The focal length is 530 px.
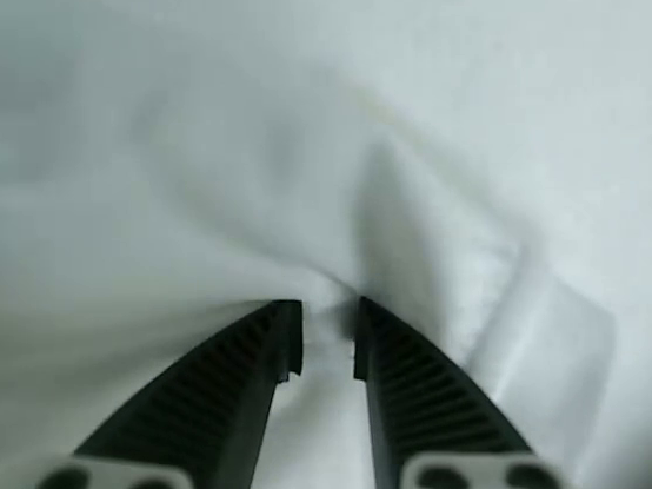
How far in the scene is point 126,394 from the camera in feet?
0.40

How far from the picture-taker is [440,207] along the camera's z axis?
11.6cm

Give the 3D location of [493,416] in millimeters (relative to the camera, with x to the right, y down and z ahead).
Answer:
(29, 30, 92)

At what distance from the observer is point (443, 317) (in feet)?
0.40

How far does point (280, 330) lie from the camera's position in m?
0.11

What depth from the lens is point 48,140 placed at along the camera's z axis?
109mm

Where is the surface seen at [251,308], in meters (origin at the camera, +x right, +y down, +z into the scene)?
(-0.017, 0.014, 0.119)

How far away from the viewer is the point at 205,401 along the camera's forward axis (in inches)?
3.72

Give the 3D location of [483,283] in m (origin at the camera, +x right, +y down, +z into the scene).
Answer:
(0.036, 0.009, 0.120)

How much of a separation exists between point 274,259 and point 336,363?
0.093 ft

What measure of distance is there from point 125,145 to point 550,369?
0.354 ft

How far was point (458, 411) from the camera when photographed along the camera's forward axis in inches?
3.67

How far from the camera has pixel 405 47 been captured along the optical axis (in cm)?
11.0

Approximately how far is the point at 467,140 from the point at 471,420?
0.06 m

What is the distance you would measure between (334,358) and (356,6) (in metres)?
0.08

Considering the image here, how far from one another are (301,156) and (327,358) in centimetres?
4.7

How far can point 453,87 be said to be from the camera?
0.11m

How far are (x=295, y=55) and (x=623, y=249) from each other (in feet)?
0.28
